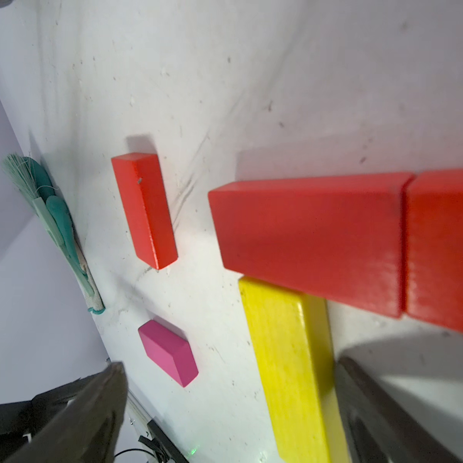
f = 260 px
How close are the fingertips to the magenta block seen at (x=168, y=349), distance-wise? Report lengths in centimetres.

11

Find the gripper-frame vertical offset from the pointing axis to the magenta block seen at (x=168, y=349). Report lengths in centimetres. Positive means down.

7

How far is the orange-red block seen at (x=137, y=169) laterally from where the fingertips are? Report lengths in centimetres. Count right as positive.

-5

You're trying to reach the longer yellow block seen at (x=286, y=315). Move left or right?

right

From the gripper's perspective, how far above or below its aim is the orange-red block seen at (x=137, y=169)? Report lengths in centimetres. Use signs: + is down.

-5

